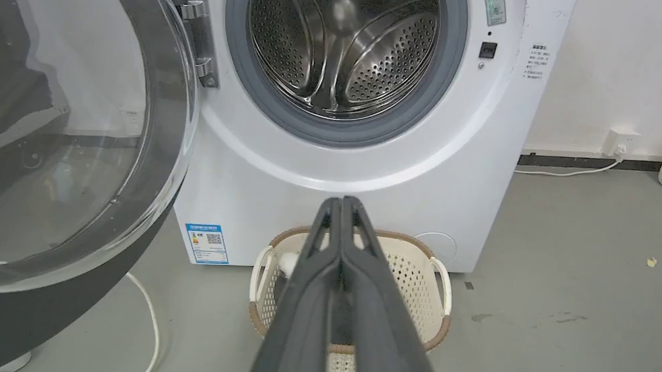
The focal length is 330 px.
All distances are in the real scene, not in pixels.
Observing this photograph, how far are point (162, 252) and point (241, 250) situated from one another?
0.23m

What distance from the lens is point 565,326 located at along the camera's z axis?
0.63m

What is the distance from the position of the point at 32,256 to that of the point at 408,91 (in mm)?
497

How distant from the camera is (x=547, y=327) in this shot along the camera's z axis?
2.052ft

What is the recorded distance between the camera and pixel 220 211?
0.63 m

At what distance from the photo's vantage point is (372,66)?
2.710 ft

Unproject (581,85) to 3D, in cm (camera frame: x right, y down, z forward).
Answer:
(79.8, -32.3, 99.2)

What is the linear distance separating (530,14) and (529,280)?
1.892ft

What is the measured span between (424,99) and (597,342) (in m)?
0.59

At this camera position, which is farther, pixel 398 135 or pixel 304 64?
pixel 304 64

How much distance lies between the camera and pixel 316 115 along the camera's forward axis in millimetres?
563

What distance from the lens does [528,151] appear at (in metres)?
1.12

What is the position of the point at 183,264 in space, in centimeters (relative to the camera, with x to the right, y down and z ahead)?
(-33.0, 17.5, 75.0)

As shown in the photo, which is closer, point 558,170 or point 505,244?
point 505,244

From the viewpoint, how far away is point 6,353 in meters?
0.30

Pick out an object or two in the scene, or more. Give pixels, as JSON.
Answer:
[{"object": "door", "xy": [52, 129]}]

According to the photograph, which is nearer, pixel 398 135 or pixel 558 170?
pixel 398 135

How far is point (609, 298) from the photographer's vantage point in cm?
67.9
